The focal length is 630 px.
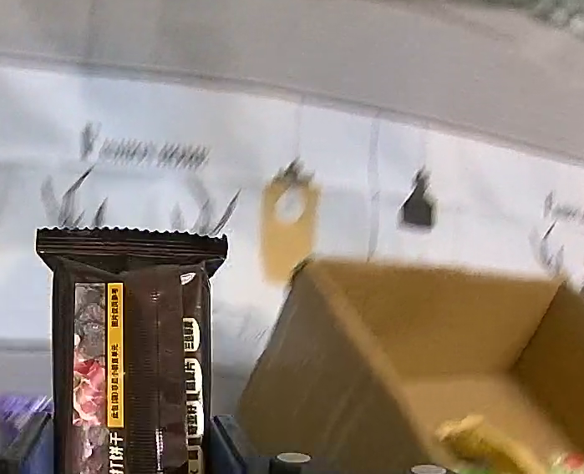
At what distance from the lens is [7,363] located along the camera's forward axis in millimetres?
382

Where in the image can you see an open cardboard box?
(396, 356)

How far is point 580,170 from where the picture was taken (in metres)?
0.863

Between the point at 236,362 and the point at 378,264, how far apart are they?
14.6cm

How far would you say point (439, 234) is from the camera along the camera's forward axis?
738 millimetres

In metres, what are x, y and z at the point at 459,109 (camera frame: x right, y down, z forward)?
(0.211, -0.155, 0.738)

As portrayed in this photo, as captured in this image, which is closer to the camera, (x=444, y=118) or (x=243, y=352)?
(x=243, y=352)

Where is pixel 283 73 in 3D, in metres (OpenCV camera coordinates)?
(-0.004, -0.166, 0.622)

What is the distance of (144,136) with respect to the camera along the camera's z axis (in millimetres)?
570

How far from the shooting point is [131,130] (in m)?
0.561

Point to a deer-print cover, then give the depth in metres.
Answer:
(154,155), 0.579 metres

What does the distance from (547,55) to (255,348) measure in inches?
23.51

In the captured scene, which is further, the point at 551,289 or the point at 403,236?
the point at 403,236

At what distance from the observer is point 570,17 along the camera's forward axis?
0.802 m

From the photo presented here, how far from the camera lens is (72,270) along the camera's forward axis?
16.1 centimetres

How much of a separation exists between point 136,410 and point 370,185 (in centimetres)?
56.6

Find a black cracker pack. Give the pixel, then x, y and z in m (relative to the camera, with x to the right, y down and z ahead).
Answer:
(130, 380), at (-0.039, 0.036, 0.147)

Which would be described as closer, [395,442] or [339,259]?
[395,442]

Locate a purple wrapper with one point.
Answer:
(18, 409)

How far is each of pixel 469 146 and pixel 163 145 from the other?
0.386m

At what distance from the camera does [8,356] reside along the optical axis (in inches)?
15.29
